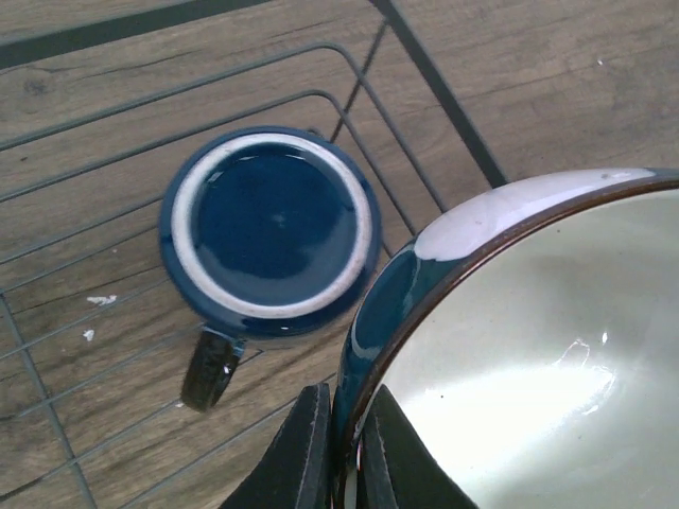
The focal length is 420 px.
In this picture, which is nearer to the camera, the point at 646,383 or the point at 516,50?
the point at 646,383

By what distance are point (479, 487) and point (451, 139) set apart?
0.246m

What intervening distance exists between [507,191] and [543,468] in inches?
3.45

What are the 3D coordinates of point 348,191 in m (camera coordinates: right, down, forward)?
(0.002, -0.025, 0.157)

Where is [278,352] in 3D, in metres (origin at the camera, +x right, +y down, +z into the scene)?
(-0.038, 0.055, 0.242)

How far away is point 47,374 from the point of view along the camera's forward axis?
0.217 metres

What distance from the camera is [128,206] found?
0.248 m

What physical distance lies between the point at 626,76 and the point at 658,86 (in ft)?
0.105

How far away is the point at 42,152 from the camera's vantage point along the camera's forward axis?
0.247 m

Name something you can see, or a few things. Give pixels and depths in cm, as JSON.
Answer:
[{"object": "bowl", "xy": [509, 362], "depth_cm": 11.7}, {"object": "upturned mug", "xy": [271, 227], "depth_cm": 15.2}, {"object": "rack", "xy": [435, 89], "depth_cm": 31.6}]

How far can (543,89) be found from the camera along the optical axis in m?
0.337

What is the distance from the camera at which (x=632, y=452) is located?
12.1 centimetres

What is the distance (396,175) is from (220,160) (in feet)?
0.530

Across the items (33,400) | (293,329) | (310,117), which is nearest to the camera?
(293,329)

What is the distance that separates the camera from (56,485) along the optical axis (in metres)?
0.205

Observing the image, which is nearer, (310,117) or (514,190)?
(514,190)

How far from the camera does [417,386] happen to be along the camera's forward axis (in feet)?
0.359

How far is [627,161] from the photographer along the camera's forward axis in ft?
1.092
